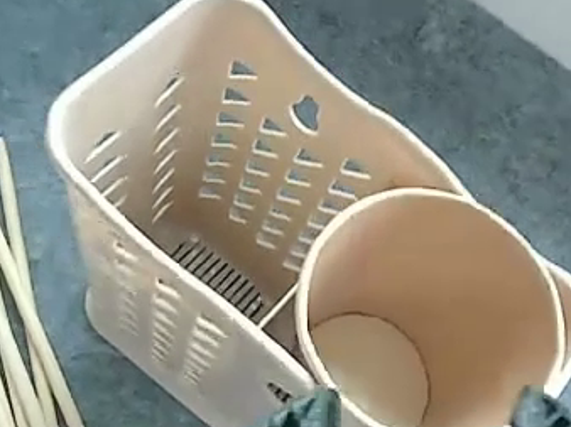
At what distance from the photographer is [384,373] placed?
11.39 inches

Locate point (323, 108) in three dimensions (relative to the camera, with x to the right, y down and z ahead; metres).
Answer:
(0.012, -0.033, 0.240)

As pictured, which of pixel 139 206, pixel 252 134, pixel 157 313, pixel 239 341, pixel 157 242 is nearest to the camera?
pixel 239 341

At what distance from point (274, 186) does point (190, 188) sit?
0.163 feet

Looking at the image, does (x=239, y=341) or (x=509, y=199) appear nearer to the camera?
(x=239, y=341)

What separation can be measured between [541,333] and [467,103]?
0.790 feet

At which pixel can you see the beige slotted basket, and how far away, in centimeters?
[168,178], 30.8 centimeters

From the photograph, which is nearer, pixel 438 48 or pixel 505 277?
pixel 505 277

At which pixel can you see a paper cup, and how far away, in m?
(426, 316), 0.273 m

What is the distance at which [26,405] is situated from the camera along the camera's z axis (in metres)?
0.316

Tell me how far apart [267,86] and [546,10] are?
255 mm

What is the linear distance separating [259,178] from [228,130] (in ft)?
0.074

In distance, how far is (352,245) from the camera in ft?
0.778

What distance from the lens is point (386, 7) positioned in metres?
0.438

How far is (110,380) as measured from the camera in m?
0.332

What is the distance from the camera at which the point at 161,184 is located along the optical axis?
1.009ft

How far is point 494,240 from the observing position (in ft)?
0.715

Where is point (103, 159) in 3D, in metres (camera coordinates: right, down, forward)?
(-0.055, -0.016, 0.244)

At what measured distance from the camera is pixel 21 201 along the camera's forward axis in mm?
354
